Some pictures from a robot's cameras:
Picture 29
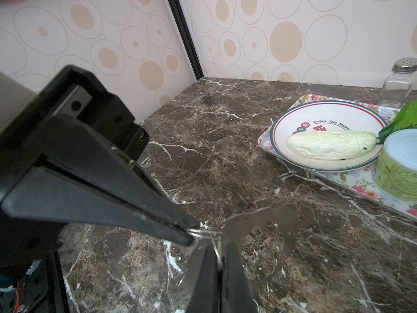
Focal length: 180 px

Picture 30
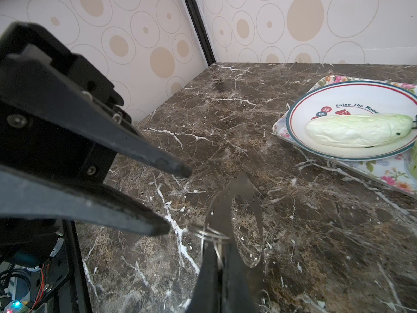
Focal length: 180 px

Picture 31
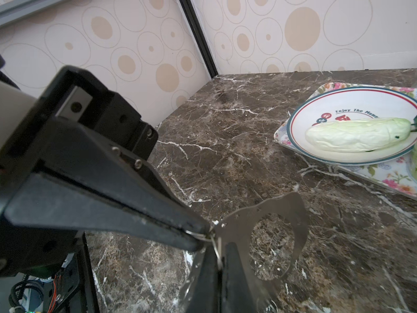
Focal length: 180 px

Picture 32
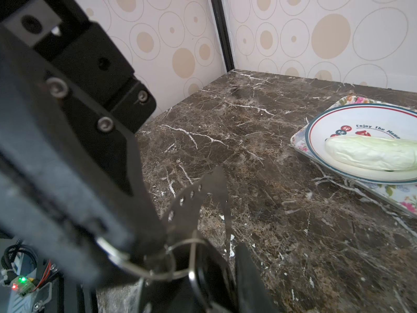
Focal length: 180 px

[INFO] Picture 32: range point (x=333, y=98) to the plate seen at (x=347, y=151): 240mm
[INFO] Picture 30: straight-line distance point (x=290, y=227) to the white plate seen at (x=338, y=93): 280mm
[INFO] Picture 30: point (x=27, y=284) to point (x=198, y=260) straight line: 346mm
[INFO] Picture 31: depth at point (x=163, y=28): 689mm
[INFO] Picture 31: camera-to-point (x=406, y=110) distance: 259mm
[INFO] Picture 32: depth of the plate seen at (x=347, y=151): 261mm
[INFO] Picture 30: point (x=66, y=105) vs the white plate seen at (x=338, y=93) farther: The white plate seen at (x=338, y=93)
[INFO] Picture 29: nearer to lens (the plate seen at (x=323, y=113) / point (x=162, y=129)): The plate seen at (x=323, y=113)
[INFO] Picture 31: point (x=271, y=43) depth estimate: 572mm
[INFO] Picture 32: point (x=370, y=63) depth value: 424mm
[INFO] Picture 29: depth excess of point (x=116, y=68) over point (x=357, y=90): 237mm
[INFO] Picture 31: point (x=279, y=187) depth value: 297mm
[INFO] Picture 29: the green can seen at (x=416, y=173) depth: 191mm
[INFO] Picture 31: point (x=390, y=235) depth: 191mm
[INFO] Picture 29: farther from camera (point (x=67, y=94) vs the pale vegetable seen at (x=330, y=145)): The pale vegetable seen at (x=330, y=145)
